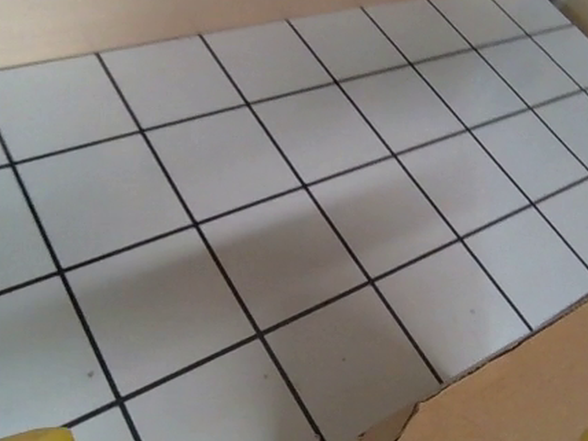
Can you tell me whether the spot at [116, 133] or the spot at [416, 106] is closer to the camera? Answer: the spot at [116, 133]
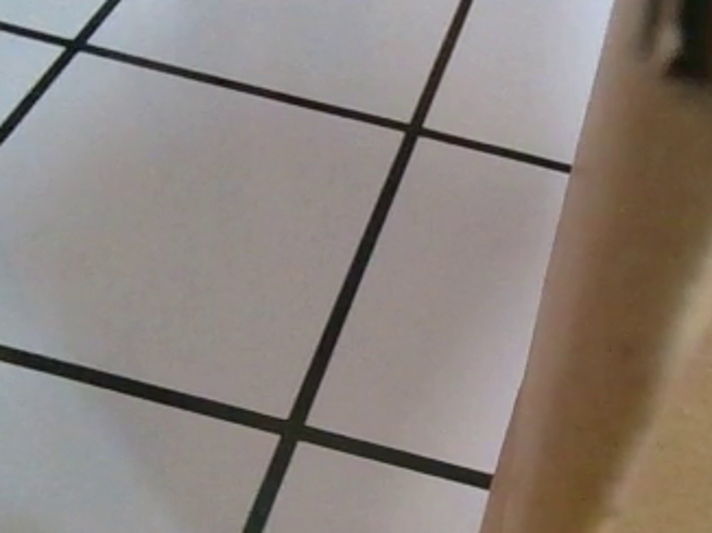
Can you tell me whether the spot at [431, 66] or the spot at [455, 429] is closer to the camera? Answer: the spot at [455, 429]
